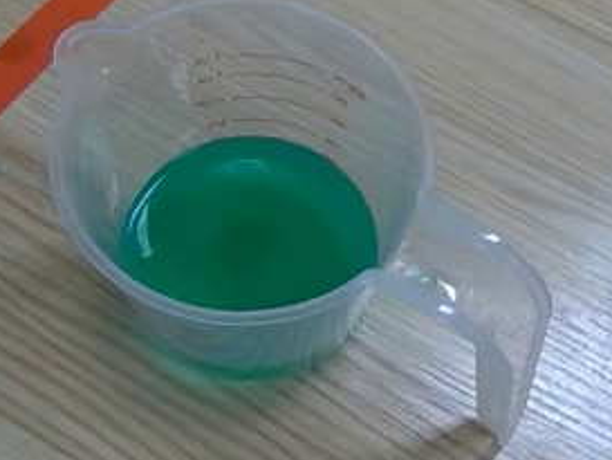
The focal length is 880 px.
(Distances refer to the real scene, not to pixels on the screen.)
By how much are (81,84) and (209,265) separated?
69 mm

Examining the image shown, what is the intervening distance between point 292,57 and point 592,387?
0.15 meters

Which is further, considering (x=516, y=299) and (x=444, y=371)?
(x=444, y=371)

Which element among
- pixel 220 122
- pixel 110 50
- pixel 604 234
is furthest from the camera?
pixel 604 234

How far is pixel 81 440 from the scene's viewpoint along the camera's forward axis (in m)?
0.28

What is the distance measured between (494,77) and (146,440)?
0.615 ft

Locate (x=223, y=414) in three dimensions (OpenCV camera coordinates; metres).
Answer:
(-0.026, 0.058, 0.279)

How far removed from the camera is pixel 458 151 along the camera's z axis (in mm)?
326

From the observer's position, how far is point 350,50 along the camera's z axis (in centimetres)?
24.4

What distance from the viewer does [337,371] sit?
28.6 centimetres

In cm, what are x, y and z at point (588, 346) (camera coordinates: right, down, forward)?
(9.7, 4.0, 29.2)

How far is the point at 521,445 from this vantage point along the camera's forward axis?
0.906ft

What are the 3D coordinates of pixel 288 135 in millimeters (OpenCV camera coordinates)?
(-5, -30, 284)

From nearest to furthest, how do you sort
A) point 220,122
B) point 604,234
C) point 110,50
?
point 110,50 → point 220,122 → point 604,234

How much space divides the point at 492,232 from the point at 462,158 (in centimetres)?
3.1

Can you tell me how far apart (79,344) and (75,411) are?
2.2 centimetres

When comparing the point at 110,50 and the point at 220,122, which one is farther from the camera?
the point at 220,122

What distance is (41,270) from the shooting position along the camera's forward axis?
0.30 m

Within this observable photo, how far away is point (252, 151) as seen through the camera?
285 millimetres

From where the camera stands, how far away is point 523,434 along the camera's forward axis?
0.28 meters

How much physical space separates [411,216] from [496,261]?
1.14 inches

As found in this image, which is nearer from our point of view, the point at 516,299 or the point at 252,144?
the point at 516,299

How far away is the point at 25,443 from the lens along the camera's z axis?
274mm
